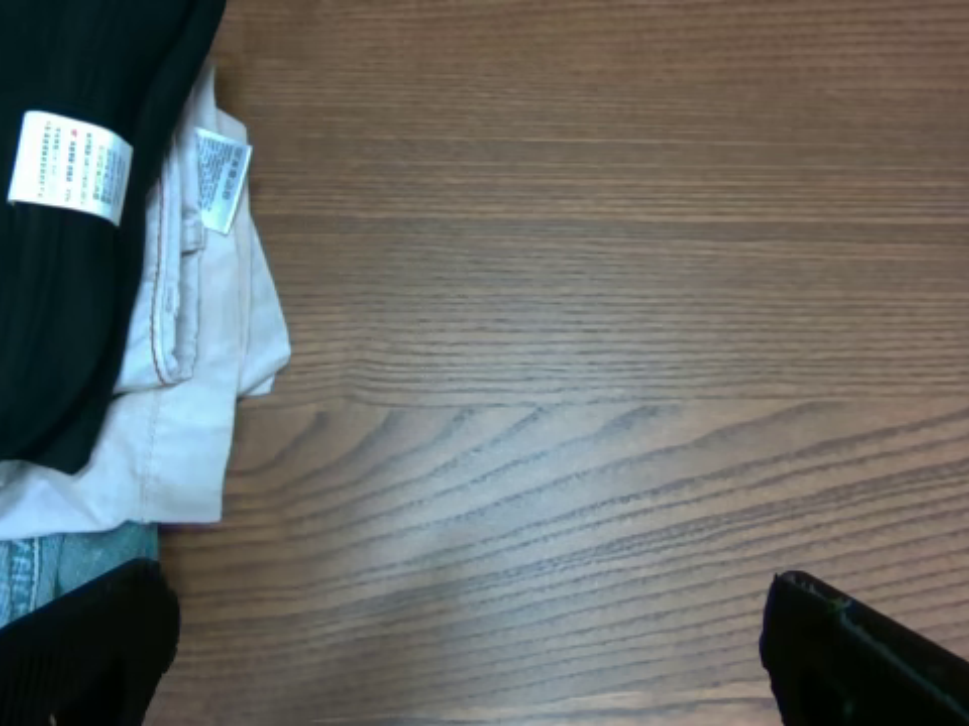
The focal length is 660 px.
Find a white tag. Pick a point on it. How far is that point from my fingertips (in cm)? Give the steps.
Where the fingertips would meet: at (463, 596), depth ≈ 9.5 cm
White tag: at (71, 154), depth ≈ 18.5 cm
Forward = object depth - fingertip depth = 18.5 - 9.5 = 9.0 cm
Right of the fingertips ≈ -11.3 cm
Down from the fingertips ≈ -9.4 cm
Straight-line distance = sqrt(forward^2 + right^2 + down^2) = sqrt(9.0^2 + (-11.3)^2 + (-9.4)^2) = 17.2 cm
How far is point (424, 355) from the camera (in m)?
0.289
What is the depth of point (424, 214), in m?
0.306
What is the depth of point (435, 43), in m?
0.331
